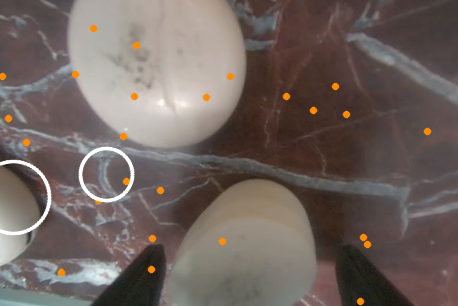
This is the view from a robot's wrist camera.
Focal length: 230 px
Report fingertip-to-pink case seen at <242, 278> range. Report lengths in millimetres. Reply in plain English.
I'd put it at 21 millimetres.
